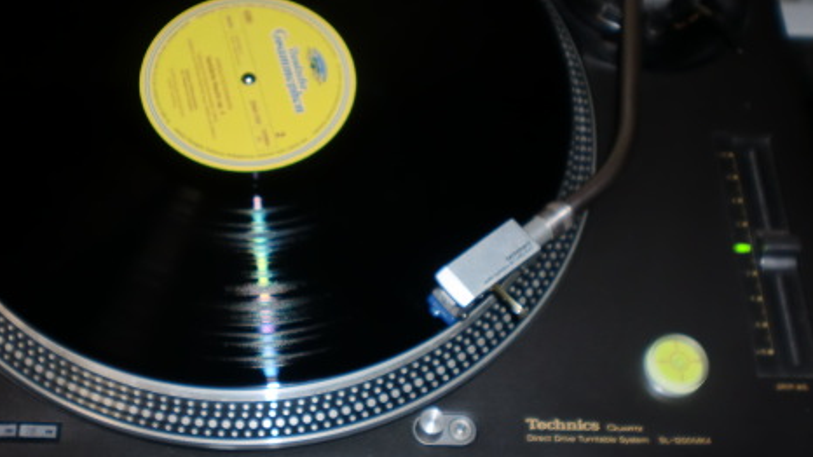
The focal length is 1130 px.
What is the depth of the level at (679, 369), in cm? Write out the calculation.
Edges: (642, 365), (709, 365)
Actual span ≈ 2.9 cm
Apparent span = 709 − 642 = 67 px
Distance = focal length × actual span ÷ apparent span = 1130 × 2.9 ÷ 67 = 48.9 cm
